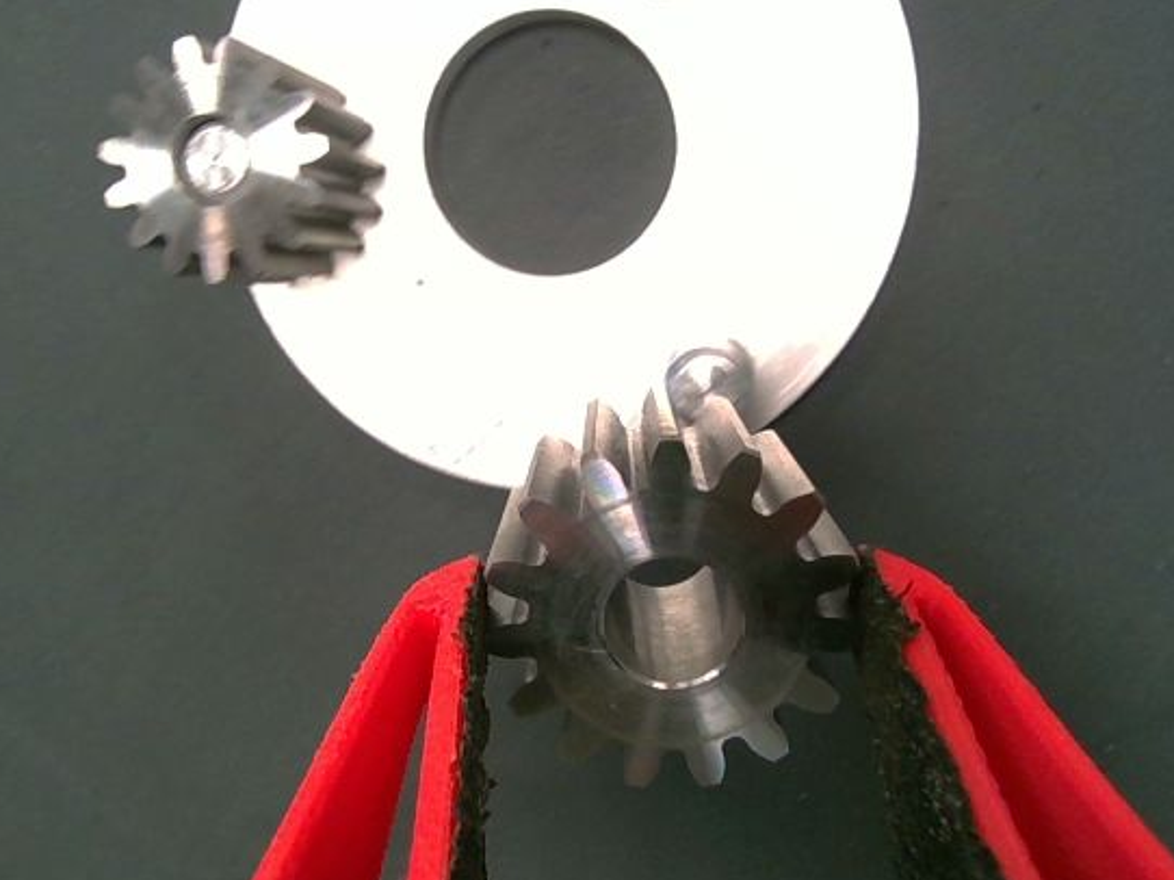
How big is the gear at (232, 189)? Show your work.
Actual size ≈ 3.8 cm
Opposite edges: (193, 271), (291, 70)
Size in pixels = √((291 - 193)² + (271 - 70)²) = 224 px
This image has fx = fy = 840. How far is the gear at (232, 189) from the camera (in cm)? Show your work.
Distance from the camera = focal length · actual size / size in pixels = 840 · 3.8 / 224 = 14.2 cm
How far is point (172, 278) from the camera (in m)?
0.179
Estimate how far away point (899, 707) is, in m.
0.079
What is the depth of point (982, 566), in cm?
16.4
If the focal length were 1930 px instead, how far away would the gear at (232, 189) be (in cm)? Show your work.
Distance from the camera = focal length · actual size / size in pixels = 1930 · 3.8 / 224 = 32.7 cm
